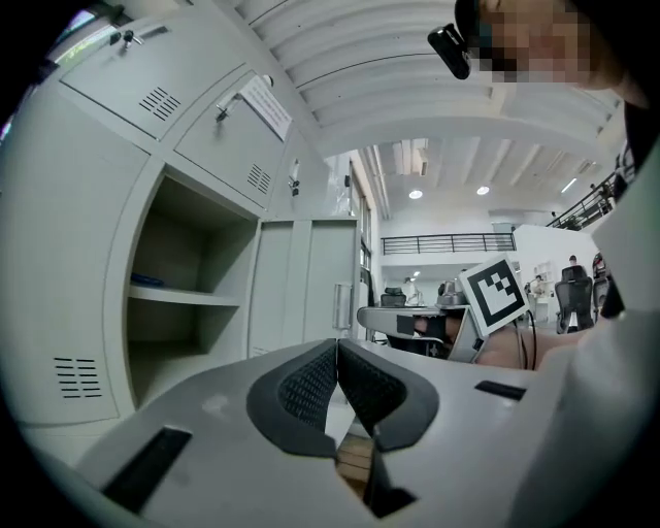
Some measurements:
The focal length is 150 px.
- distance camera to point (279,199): 43.6 centimetres
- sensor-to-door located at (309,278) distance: 33.3 centimetres
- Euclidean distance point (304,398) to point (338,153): 187.4 centimetres
